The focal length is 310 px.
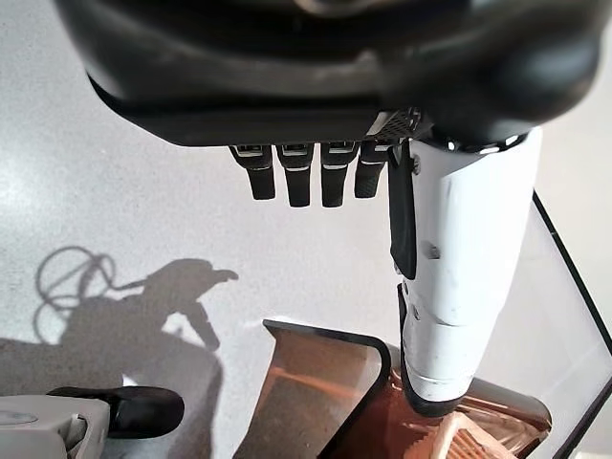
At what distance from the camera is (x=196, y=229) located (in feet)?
1.887

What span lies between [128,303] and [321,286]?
0.363 metres

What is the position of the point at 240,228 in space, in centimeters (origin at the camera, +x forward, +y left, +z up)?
(62.6, 15.0, -0.6)

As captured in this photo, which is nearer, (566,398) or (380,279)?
(380,279)

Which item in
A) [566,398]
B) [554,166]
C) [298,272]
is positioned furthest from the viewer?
[554,166]

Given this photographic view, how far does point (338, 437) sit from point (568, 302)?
59.32 inches

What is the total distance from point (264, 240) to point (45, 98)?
1.480ft

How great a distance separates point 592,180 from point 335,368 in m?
1.535

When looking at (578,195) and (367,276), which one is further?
(578,195)

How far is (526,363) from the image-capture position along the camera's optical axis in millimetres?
1014

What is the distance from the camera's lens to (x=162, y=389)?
46.1 centimetres

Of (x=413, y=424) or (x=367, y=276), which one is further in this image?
(x=367, y=276)

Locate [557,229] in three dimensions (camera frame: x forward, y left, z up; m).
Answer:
(1.507, -1.190, -0.018)

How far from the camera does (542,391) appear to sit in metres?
1.009

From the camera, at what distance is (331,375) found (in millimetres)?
604

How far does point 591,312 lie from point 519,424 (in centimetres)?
147.5

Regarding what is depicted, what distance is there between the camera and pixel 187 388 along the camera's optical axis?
480 millimetres

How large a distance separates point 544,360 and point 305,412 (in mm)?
986

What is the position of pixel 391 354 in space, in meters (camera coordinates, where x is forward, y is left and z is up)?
(0.264, -0.066, -0.110)

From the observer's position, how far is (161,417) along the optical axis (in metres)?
0.426

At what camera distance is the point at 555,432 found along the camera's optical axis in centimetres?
97.2

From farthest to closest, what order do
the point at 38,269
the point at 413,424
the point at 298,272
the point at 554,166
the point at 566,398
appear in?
the point at 554,166, the point at 566,398, the point at 298,272, the point at 38,269, the point at 413,424

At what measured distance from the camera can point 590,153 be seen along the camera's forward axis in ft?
4.599
